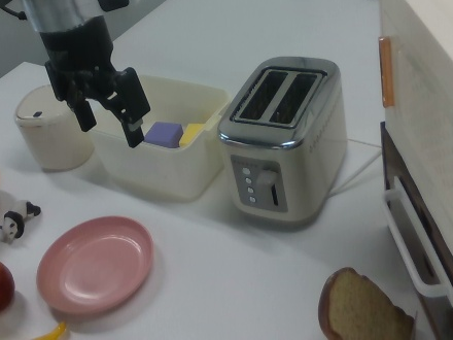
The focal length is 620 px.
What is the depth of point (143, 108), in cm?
72.0
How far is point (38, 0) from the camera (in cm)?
65.3
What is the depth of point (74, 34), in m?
0.681
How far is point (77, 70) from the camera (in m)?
0.700
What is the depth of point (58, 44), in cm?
68.6
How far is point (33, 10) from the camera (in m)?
0.664
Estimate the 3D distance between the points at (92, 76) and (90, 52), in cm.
3.9
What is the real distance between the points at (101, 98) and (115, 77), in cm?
4.3
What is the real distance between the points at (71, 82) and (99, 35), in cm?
8.0
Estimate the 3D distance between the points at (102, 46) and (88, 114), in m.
0.137
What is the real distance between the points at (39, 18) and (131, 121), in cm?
15.4
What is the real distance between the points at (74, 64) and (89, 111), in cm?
12.8
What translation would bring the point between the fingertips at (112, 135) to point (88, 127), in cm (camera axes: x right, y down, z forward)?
-3.5, -0.9, 2.5
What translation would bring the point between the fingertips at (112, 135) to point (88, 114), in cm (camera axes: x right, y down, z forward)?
-3.4, -2.5, 2.1
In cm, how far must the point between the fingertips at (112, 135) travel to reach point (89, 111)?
4.9
